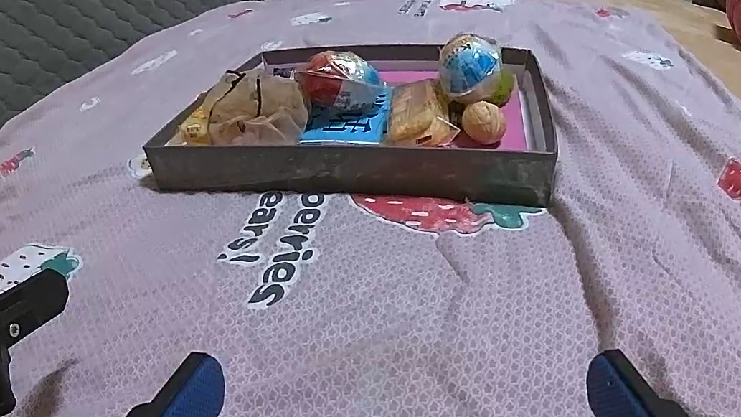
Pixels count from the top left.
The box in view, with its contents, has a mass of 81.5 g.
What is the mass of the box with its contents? 81.5 g
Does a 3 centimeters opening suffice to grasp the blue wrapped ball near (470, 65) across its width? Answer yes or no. No.
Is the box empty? No, the box has several items in it.
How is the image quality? Slightly soft and grainy
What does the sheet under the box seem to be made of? It seems to be made of fabric.
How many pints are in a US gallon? 8 pints
